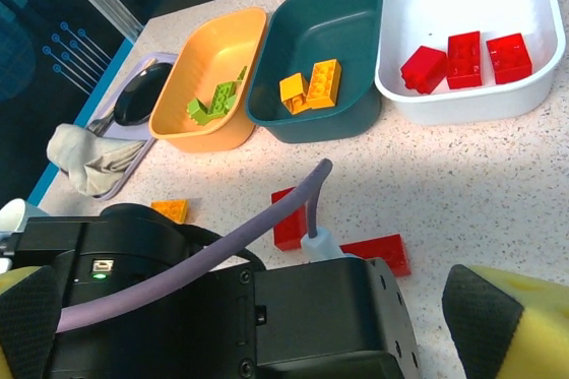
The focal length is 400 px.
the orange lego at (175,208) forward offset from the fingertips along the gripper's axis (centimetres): 36
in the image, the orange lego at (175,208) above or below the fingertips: above
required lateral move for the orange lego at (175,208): left
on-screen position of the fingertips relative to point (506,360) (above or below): above
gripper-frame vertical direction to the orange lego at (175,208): down
